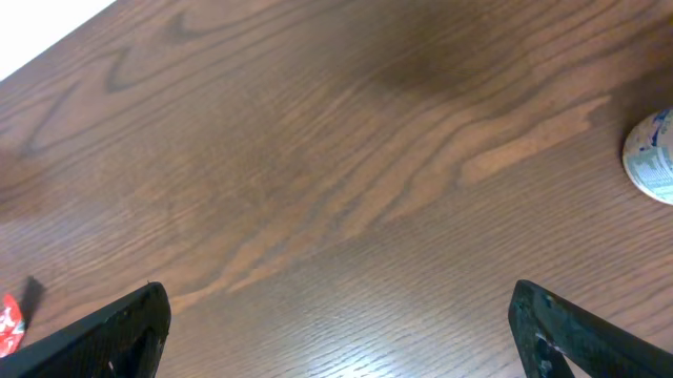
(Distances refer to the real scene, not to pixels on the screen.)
the spot at column 445, row 280 → the spot at column 318, row 190 length:
5.0in
camera range to the spot at column 296, row 60:
12.6in
measured depth of the spot at column 445, row 280:
10.4in
the spot at column 502, row 91 z-depth:
10.5in
the spot at column 644, row 57 depth from viewpoint:
9.6in
the spot at column 296, row 60 to the spot at column 441, row 306 straight line:
9.8in
the spot at column 318, row 190 camera range:
11.8in
the spot at column 441, row 306 camera distance:
10.4in
